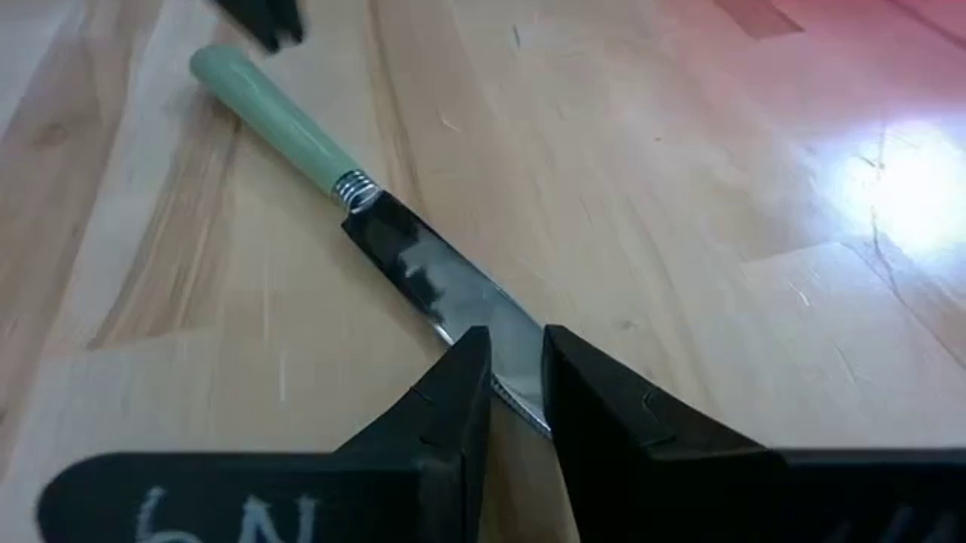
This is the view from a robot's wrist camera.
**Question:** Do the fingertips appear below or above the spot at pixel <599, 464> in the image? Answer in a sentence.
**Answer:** The fingertips appear above the spot at pixel <599, 464> in the image.

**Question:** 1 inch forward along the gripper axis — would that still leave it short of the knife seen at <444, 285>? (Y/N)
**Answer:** N

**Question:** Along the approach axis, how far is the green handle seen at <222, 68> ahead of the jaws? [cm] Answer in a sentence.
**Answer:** The forward distance from the fingertips along the gripper's pointing direction to the green handle seen at <222, 68> is 7.0 centimetres.

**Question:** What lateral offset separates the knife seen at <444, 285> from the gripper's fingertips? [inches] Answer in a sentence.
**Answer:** The left/right gap between the gripper fingers and the knife seen at <444, 285> measures 0.7 inches left.

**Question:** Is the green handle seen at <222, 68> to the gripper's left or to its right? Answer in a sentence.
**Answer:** Relative to my fingers, the green handle seen at <222, 68> is on my left.

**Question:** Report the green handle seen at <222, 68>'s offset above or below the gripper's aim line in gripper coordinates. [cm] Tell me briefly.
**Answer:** It's 6.1 centimetres up.

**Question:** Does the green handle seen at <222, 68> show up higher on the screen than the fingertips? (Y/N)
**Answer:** Y.

